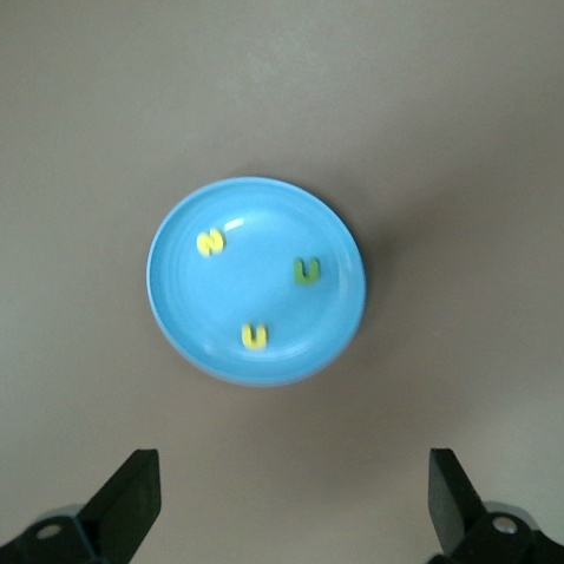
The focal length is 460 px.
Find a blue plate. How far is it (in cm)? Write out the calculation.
Location: (256, 275)
Endpoints: (148, 281), (365, 281)
Size in the image = 365 - 148 = 217 px
Real size ~ 19.8 cm
Distance = focal length * real size / size in the image = 460 * 19.8 / 217 = 42.0 cm
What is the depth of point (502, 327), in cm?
45.7
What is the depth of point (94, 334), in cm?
45.5
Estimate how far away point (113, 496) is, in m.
0.119
